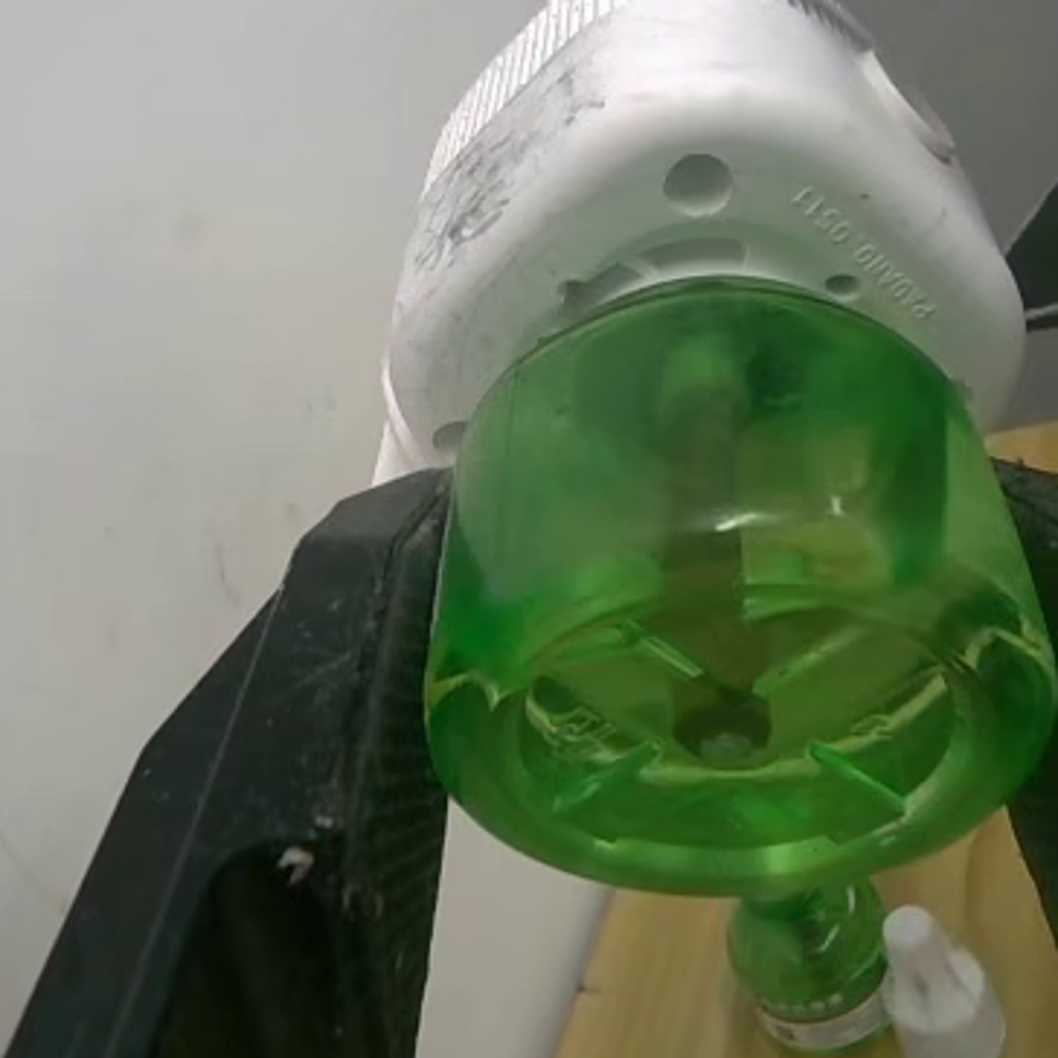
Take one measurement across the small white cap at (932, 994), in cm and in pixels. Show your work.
Actual size ≈ 2.5 cm
Endpoints: (886, 1014), (983, 974)
Size in pixels = √((983 − 886)² + (1014 − 974)²) = 105 px
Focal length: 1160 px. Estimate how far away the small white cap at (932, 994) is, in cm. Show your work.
Depth = focal length × actual size ÷ size in pixels = 1160 × 2.5 ÷ 105 = 27.6 cm
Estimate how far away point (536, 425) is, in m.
0.079
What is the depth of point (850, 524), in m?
0.067
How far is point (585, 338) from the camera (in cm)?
8.2
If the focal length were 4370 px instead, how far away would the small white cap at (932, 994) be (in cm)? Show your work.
Depth = focal length × actual size ÷ size in pixels = 4370 × 2.5 ÷ 105 = 104.0 cm
